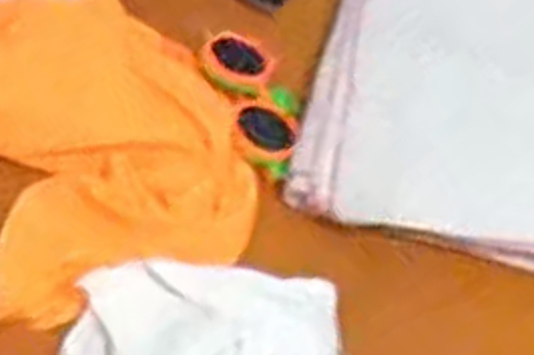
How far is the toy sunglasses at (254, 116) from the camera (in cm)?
70.6
